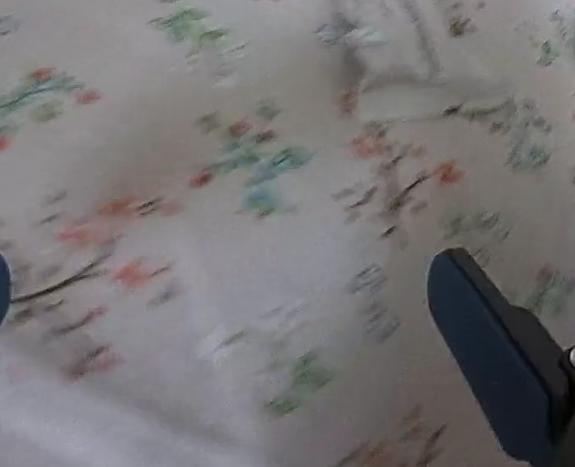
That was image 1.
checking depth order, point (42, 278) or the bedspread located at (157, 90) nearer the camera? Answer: point (42, 278)
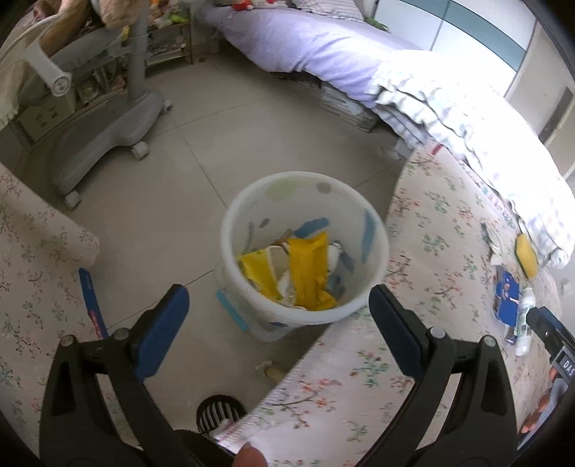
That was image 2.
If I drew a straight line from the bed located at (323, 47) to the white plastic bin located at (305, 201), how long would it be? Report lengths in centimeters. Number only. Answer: 62
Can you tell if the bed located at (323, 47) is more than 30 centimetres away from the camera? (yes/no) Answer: Yes
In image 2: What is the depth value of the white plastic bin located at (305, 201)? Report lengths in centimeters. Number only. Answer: 31
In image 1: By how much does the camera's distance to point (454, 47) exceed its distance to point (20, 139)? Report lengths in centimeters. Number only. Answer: 4
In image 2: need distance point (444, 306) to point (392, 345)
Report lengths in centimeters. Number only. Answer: 19
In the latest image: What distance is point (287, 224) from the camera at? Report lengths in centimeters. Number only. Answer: 35
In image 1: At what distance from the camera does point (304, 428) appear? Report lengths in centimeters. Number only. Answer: 14
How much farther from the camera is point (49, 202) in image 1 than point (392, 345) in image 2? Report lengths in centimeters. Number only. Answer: 6
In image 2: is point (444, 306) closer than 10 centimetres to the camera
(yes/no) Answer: No
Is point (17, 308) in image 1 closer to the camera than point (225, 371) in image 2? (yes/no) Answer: Yes
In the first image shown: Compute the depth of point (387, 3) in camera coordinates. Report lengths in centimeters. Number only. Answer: 18
